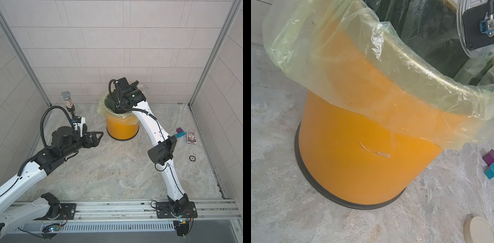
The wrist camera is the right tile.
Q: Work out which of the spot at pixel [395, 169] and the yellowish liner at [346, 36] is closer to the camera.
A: the yellowish liner at [346, 36]
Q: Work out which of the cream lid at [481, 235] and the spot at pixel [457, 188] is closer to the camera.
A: the cream lid at [481, 235]
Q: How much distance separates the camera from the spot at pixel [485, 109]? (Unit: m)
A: 0.19 m
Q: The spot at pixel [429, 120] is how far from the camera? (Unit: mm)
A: 206 mm
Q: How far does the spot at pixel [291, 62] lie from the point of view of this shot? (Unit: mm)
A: 229 mm
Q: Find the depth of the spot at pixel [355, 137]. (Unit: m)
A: 0.25 m
